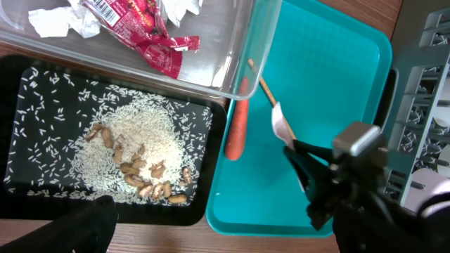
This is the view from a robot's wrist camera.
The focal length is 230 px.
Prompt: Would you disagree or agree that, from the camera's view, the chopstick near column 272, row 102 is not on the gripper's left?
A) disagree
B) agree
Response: B) agree

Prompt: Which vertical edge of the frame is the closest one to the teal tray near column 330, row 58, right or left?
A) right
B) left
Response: A) right

